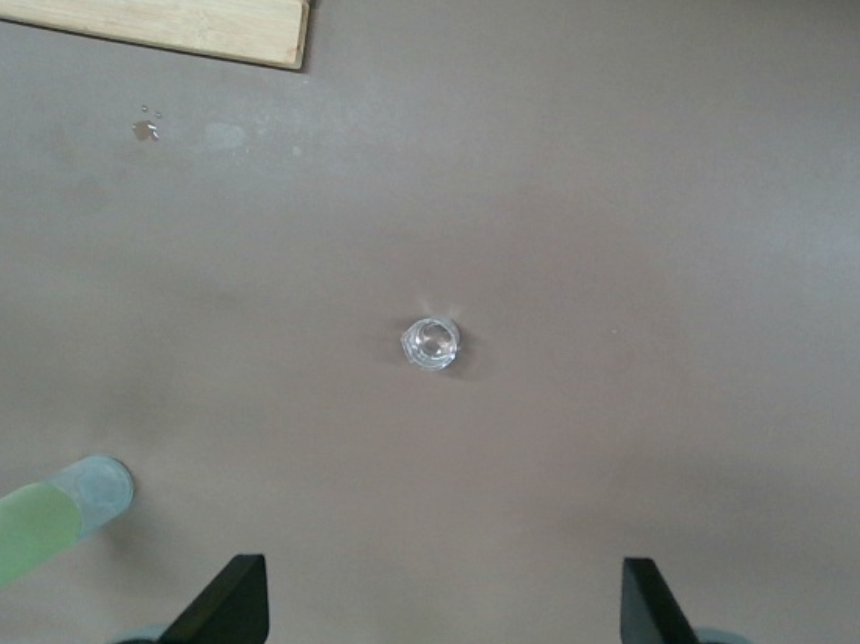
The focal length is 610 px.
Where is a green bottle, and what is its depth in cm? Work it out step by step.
Location: (41, 522)
Opposite edges: (29, 484), (67, 547)
Size in pixels = √((67 - 29)² + (547 - 484)²) = 74 px
Actual size ≈ 7.0 cm
Depth = focal length × actual size / size in pixels = 610 × 7.0 / 74 = 57.7 cm
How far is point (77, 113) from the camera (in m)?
0.600
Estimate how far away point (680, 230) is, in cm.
59.1
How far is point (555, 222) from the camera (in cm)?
59.6
